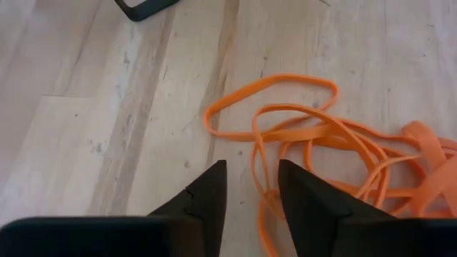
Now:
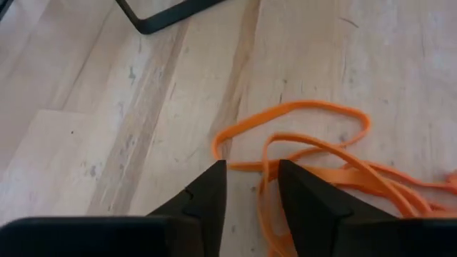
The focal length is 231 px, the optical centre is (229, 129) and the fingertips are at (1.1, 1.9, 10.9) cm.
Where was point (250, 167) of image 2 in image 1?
[239, 135]
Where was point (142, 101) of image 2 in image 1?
[137, 83]
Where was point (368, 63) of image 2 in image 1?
[338, 38]
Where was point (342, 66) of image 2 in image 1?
[315, 43]
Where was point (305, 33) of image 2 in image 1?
[282, 13]
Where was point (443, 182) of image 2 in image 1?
[399, 134]
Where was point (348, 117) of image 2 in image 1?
[321, 87]
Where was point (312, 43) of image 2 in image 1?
[289, 23]
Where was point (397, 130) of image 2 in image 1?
[361, 96]
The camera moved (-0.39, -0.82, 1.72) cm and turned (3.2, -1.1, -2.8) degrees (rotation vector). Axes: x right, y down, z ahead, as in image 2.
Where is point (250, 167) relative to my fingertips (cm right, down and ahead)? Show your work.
In image 1: (239, 135)
Lens distortion: small
Without the rotation = (239, 135) rotated by (-3.2, 1.1, 2.8) degrees = (243, 149)
Parallax in y = 149 - 167 = -18 px
Pixels from centre = 149 - 129 = 20 px
Depth = (focal length × move down - pixels from centre × move ahead) / parallax = (231 × (-0.82) - 20 × 1.72) / (-18) = (-189.42 - 34.4) / (-18) = -223.82 / (-18) = 12.4 cm
Right of the camera = (x - centre x) × depth / focal length = (250 - 229) × 12.4 / 231 = 1.1 cm
Down from the camera = (y - centre y) × depth / focal length = (167 - 129) × 12.4 / 231 = 2.0 cm
From the fingertips = (right, down, depth) - fingertips = (1.1, 2.0, 12.4) - (1.1, 1.9, 10.9) = (0.0, 0.1, 1.5) cm
Is that point where the fingertips would close? maybe
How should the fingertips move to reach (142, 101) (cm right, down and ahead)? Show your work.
In image 1: (137, 83)
Lens distortion: small
Without the rotation = (137, 83) rotated by (-3.2, 1.1, 2.8) degrees = (145, 92)
Parallax in y = 92 - 101 = -9 px, too small to triangulate
Depth ≈ 14.7 cm
Right of the camera = (x - centre x) × depth / focal length = (142 - 229) × 14.7 / 231 = -5.5 cm
Down from the camera = (y - centre y) × depth / focal length = (101 - 129) × 14.7 / 231 = -1.8 cm
From the fingertips = (right, down, depth) - fingertips = (-5.5, -1.8, 14.7) - (1.1, 1.9, 10.9) = (-6.6, -3.7, 3.8) cm
Is that point where the fingertips would close? no
